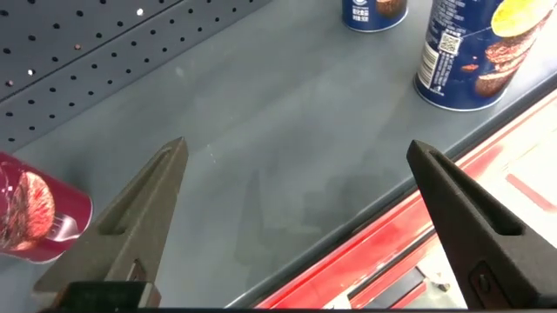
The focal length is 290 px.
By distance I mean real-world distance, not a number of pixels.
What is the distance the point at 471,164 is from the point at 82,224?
301 mm

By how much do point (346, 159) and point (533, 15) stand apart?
130 mm

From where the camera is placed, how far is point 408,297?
87.1 cm

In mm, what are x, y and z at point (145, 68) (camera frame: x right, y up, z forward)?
(-159, 113, 339)

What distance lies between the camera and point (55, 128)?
325mm

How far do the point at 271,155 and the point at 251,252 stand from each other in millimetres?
78

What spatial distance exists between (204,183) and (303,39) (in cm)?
18.6

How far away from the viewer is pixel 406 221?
0.626 ft

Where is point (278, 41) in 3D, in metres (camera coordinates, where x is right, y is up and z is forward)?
(-0.001, 0.134, 0.314)

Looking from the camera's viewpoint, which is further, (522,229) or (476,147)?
(476,147)

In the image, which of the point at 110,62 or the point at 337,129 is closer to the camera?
the point at 337,129

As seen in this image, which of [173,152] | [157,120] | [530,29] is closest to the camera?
[173,152]

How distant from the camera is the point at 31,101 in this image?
304 millimetres

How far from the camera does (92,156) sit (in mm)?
285

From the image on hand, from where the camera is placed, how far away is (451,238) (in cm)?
9.6

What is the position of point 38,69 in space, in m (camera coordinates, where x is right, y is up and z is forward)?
(-0.243, 0.095, 0.287)

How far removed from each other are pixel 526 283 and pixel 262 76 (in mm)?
259

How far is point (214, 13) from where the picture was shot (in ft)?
1.115

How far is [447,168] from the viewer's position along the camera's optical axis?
0.107 m

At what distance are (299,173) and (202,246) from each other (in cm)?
8.7

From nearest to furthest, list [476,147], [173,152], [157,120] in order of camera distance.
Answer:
[173,152], [476,147], [157,120]

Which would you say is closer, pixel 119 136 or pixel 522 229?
pixel 522 229

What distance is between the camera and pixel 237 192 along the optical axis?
0.718ft
